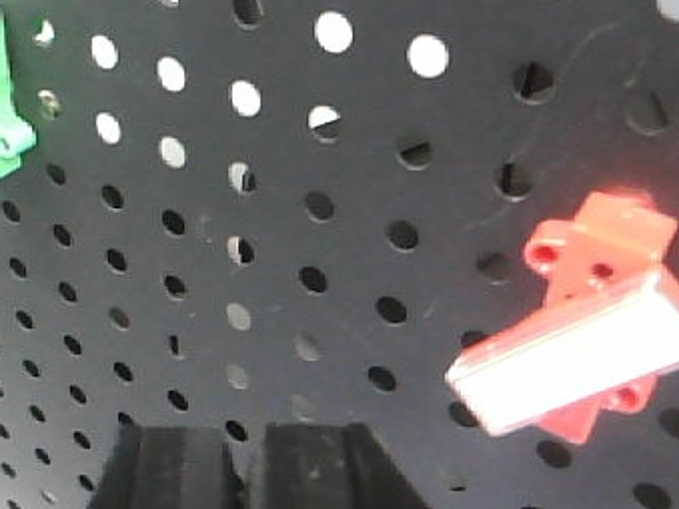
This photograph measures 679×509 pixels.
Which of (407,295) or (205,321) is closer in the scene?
(407,295)

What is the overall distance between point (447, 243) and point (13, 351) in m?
0.137

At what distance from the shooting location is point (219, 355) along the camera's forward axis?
0.713ft

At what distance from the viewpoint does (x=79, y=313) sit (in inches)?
9.29

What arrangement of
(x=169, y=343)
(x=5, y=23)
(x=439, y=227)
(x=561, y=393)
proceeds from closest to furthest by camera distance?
(x=561, y=393) < (x=439, y=227) < (x=5, y=23) < (x=169, y=343)

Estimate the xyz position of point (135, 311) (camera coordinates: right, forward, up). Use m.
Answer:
(-0.047, 0.225, -0.013)

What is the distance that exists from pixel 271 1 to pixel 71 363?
12.0 centimetres

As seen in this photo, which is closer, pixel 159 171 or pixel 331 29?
pixel 331 29

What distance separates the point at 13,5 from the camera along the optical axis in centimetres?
19.8

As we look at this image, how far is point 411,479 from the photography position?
204mm

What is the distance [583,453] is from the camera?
179mm

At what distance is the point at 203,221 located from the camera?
201 mm

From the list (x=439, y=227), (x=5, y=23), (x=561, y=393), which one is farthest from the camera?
(x=5, y=23)

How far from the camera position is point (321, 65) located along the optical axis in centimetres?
17.0

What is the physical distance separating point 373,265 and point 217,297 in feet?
0.135

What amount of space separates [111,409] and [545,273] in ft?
0.430

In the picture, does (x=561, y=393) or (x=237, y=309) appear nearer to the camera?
(x=561, y=393)

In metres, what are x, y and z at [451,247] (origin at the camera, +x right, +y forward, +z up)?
(0.019, 0.175, 0.001)

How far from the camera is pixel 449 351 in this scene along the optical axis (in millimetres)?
186

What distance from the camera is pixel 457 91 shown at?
0.161m

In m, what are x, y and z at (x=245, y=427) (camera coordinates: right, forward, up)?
(-0.021, 0.224, -0.039)

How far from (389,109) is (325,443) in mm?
83

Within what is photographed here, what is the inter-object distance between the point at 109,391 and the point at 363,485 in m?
0.164
